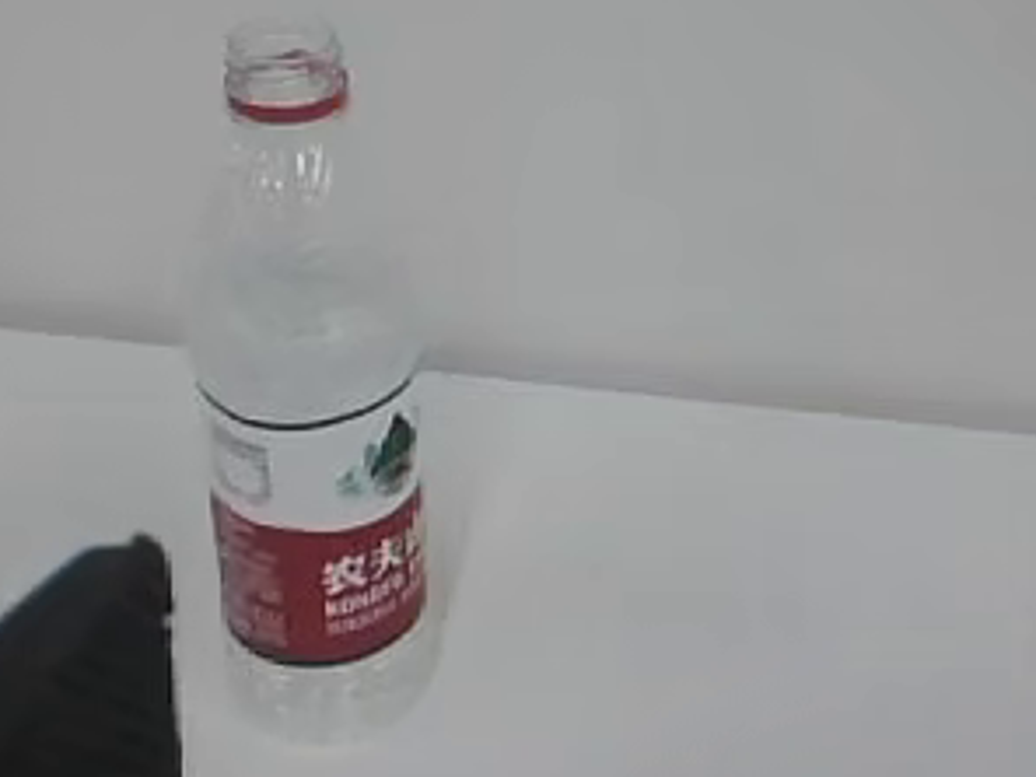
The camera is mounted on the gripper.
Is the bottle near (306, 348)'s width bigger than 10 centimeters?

no

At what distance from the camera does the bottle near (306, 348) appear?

Along the camera's viewing axis, the bottle near (306, 348) is 45.9 centimeters out.

